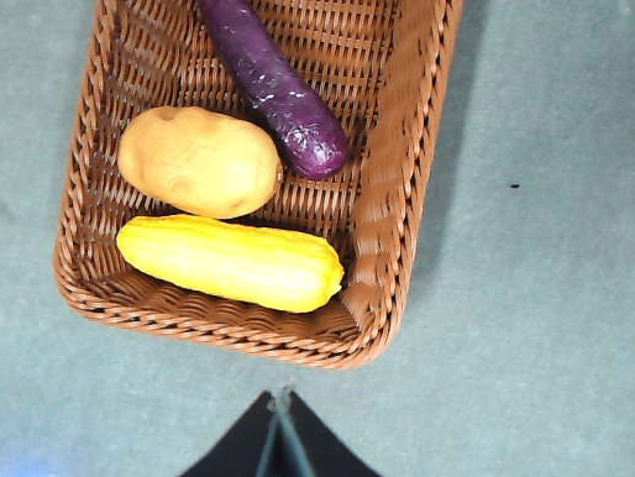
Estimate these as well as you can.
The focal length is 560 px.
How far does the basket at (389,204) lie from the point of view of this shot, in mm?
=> Roughly 298 mm
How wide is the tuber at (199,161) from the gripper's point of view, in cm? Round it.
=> Roughly 6 cm
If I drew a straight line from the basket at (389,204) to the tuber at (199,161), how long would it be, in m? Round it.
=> Roughly 0.10 m
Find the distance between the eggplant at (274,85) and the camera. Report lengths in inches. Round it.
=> Roughly 12 in
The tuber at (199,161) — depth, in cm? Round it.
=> Roughly 29 cm
